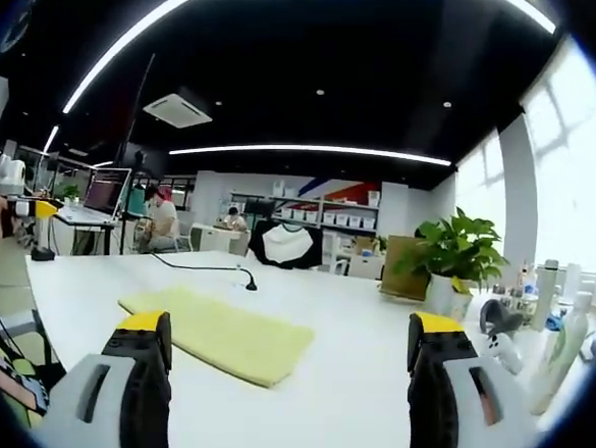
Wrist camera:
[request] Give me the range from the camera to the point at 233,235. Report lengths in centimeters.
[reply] 401.1 cm.
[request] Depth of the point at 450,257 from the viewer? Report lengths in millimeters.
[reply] I'd say 549 mm.
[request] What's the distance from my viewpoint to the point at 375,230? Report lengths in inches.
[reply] I'd say 195.7 in.
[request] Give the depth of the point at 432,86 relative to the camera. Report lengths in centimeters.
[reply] Depth: 171.3 cm.
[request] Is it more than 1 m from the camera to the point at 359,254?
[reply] Yes
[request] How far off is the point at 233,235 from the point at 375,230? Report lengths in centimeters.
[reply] I get 324.8 cm.
